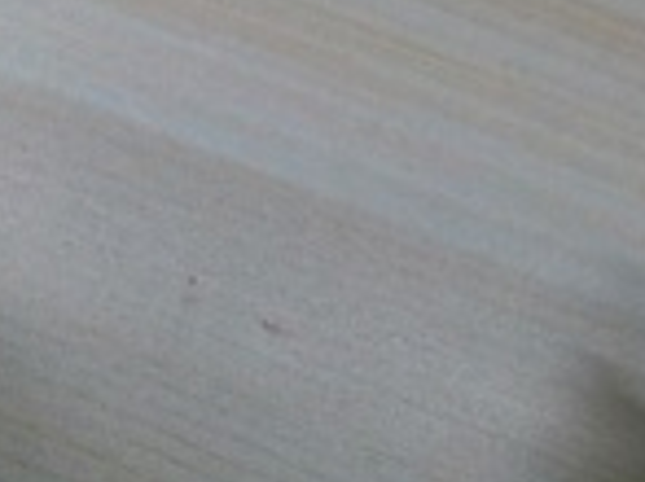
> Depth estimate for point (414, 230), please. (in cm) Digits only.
12.1
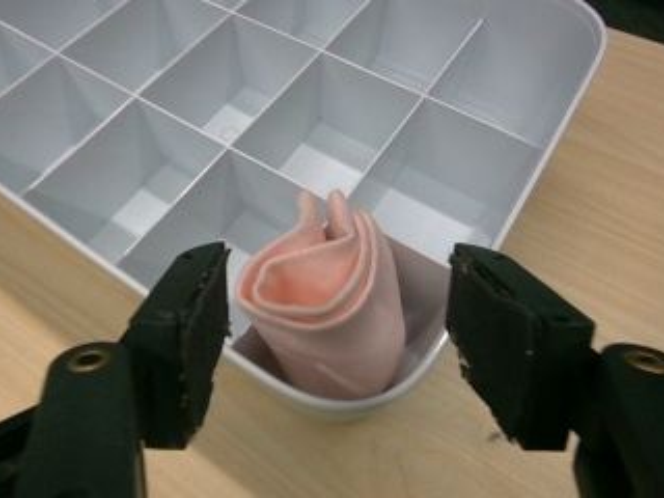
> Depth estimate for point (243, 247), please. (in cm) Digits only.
24.8
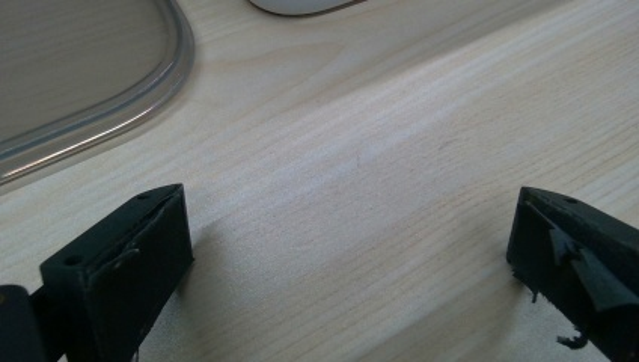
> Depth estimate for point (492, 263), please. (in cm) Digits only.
9.5
